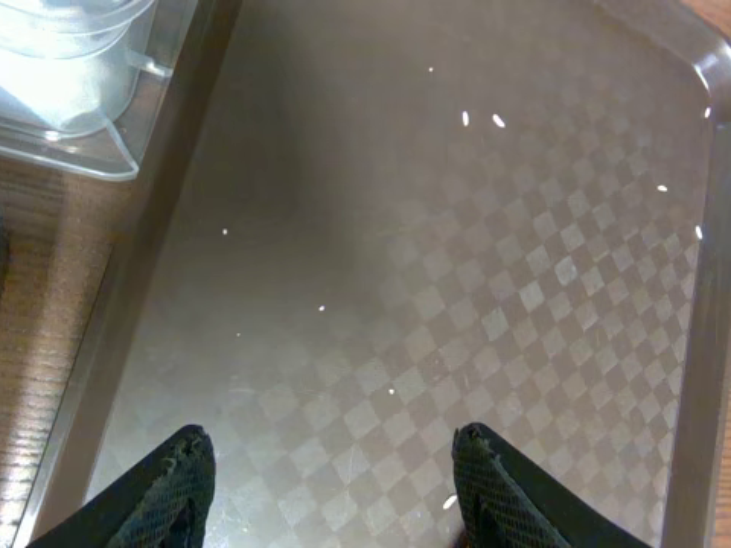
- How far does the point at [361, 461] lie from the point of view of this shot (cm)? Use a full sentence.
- The camera sees the point at [361, 461] at a depth of 19.8 cm.
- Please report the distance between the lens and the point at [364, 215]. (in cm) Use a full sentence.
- In this image, the depth of the point at [364, 215] is roughly 20.5 cm.
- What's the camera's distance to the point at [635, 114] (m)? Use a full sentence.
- Looking through the camera, the point at [635, 114] is about 0.276 m away.
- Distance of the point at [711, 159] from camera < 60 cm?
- yep
